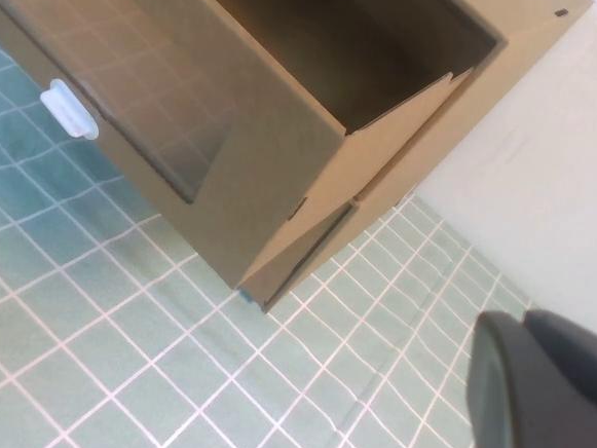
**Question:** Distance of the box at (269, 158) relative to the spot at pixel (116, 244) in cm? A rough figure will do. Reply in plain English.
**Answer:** Between the spot at pixel (116, 244) and the box at (269, 158), the distance is 26cm.

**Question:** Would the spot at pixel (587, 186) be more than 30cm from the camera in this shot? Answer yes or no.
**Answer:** Yes.

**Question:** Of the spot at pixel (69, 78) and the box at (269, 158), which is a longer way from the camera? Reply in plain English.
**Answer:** Measured from the camera, the farther of the spot at pixel (69, 78) and the box at (269, 158) is the spot at pixel (69, 78).

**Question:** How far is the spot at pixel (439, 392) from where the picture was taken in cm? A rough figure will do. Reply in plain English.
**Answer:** The camera's distance to the spot at pixel (439, 392) comes out to 57cm.

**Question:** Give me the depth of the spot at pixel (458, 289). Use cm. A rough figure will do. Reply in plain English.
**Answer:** The spot at pixel (458, 289) has a depth from the camera of 70cm.

